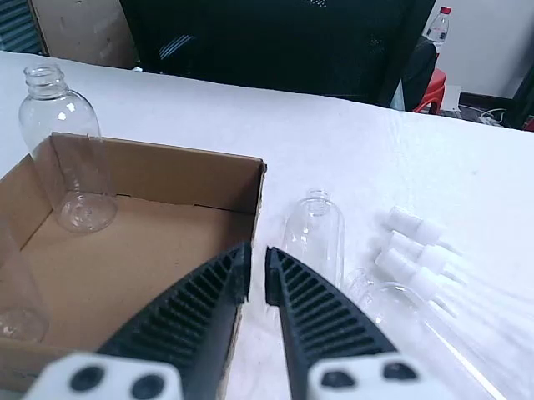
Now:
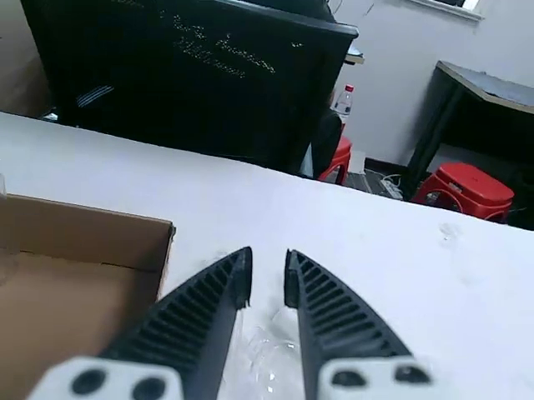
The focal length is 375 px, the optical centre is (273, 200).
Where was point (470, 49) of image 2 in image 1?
out of view
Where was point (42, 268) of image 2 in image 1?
[141, 210]
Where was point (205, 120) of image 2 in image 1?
[286, 56]
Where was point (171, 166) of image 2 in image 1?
[255, 106]
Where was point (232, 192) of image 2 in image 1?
[320, 130]
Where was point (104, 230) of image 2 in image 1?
[195, 170]
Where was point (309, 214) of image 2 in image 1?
[410, 149]
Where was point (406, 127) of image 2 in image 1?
[513, 52]
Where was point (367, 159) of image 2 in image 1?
[462, 94]
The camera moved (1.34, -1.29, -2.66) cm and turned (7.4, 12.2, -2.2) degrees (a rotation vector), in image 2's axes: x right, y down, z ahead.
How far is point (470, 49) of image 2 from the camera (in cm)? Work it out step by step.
Match in image 1: out of view, so can't triangulate
Depth by eye ≈ 196.8 cm
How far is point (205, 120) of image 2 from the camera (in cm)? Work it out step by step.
Match in image 1: (286, 56)
Lens distortion: small
Without the rotation = (286, 56) rotated by (-7.4, -12.2, 2.2) degrees = (211, 107)
Disparity in y = 107 − 120 = -13 px
Pixels from centre = 107 − 200 = -93 px
Depth = (focal length × move down − pixels from centre × move ahead) ÷ disparity = (375 × (-1.29) − (-93) × (-2.66)) ÷ (-13) = (-483.75 − 247.38) ÷ (-13) = -731.13 ÷ (-13) = 56.2 cm
